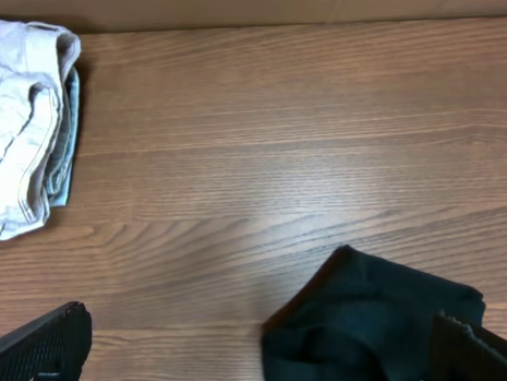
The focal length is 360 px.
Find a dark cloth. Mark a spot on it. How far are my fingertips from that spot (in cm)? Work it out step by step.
Where the fingertips would meet: at (258, 323), depth ≈ 9.5 cm
Dark cloth: at (346, 337), depth ≈ 39.1 cm
Ahead = object depth - fingertip depth = 39.1 - 9.5 = 29.6 cm
Right of the fingertips ≈ 9.4 cm
Down from the fingertips ≈ 12.2 cm
Straight-line distance = sqrt(ahead^2 + right^2 + down^2) = sqrt(29.6^2 + 9.4^2 + 12.2^2) = 33.4 cm
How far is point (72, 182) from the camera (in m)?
0.435
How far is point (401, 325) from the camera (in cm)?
40.0
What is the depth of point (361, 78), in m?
0.464
